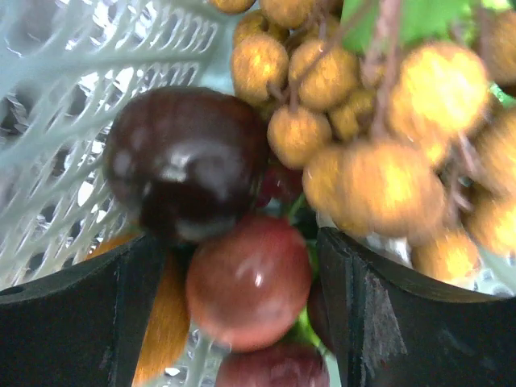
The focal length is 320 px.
Prompt: What is the lateral distance, with direction, from the gripper tips to the dark red fruit at (187,151)? Answer in a sentence.
Response: Lining my fingers up with the dark red fruit at (187,151) takes a sideways move of 1.5cm to the left.

Prompt: How far left/right must the TCP travel to sit in line with the food at (300,132)? Answer in a sentence.
Response: The left/right displacement of the food at (300,132) relative to the tool tip is 2.2cm to the right.

